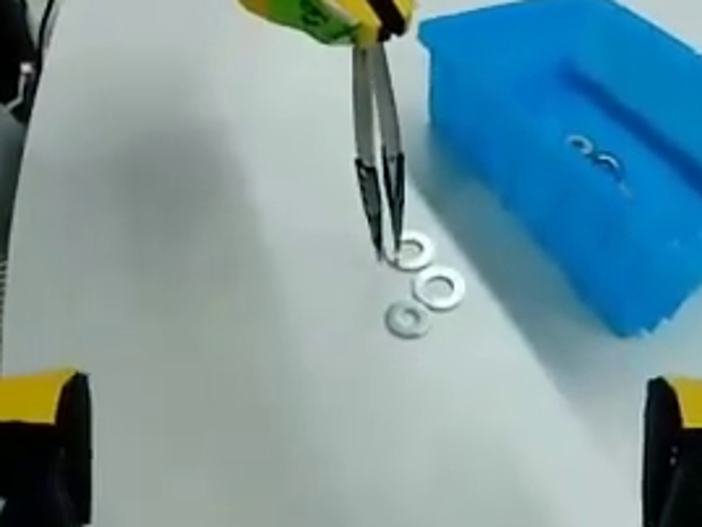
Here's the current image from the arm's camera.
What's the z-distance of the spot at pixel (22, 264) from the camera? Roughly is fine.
It's roughly 8 in from the lens.
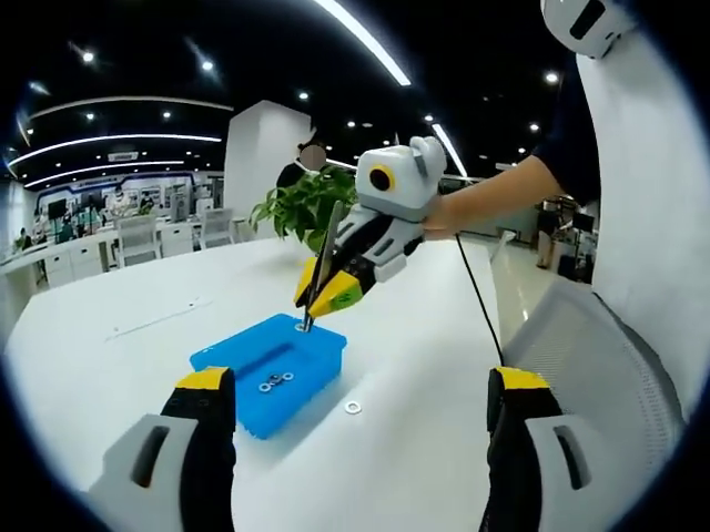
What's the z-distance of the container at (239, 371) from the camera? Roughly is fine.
It's roughly 10 in from the lens.
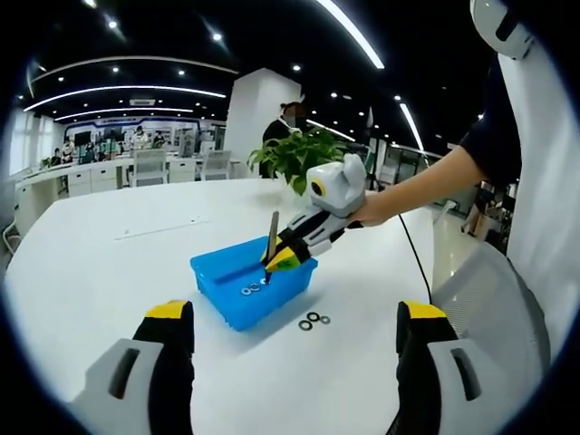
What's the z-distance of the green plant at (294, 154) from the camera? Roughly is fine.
It's roughly 26 in from the lens.
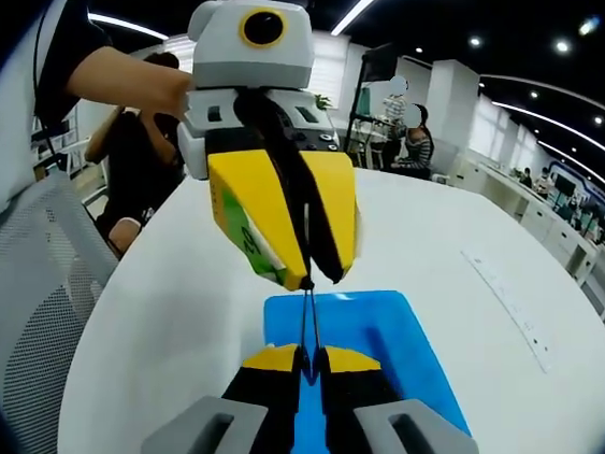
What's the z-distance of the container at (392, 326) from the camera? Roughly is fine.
It's roughly 7 in from the lens.
